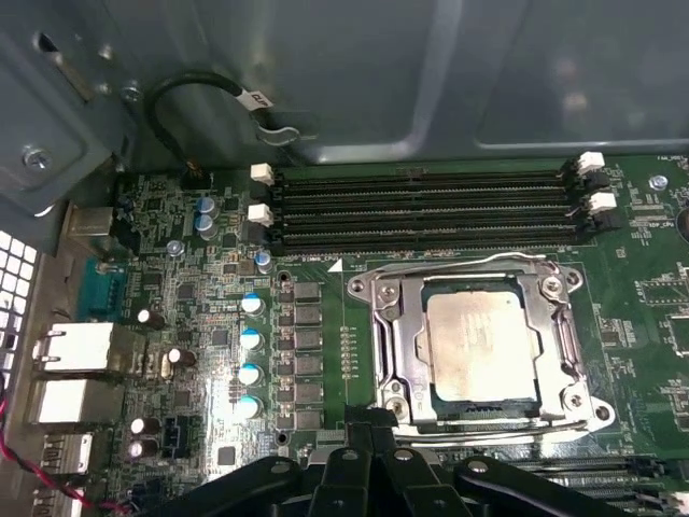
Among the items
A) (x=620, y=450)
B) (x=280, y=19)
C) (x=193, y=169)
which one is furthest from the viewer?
(x=193, y=169)

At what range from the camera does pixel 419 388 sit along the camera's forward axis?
0.168 meters

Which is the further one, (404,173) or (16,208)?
(404,173)

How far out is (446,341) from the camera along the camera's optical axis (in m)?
0.173

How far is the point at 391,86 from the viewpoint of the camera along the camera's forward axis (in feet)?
0.558

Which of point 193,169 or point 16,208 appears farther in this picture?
point 193,169

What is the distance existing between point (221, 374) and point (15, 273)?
0.268 ft

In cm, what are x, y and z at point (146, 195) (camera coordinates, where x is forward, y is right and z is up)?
(20.7, -9.5, 3.4)

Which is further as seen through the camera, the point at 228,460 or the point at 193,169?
the point at 193,169

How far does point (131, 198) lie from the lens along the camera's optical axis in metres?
0.206

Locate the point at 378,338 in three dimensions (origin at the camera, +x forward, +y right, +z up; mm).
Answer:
(177, 15, -31)

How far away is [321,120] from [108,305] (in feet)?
0.400

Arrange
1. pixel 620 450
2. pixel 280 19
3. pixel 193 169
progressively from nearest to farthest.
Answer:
pixel 280 19 → pixel 620 450 → pixel 193 169

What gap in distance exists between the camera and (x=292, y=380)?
0.175m

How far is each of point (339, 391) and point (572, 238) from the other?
0.407ft

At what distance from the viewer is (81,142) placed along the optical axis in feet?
0.472

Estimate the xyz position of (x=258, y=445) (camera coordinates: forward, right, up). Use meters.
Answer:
(0.167, -0.033, -0.071)

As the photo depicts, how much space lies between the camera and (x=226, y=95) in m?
0.167

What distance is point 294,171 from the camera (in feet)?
0.686

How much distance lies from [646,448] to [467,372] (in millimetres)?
76

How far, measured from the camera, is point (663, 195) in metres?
0.203

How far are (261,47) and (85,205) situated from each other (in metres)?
0.102
